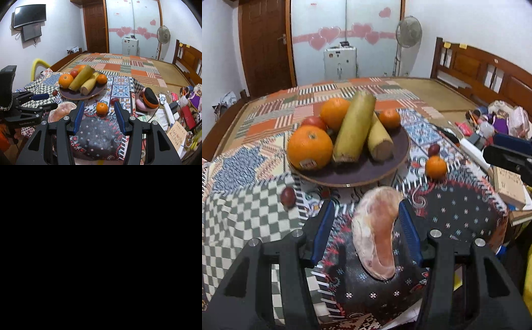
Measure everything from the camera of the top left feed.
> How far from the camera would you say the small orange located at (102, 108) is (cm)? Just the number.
19.9
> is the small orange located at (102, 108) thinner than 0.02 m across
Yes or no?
No
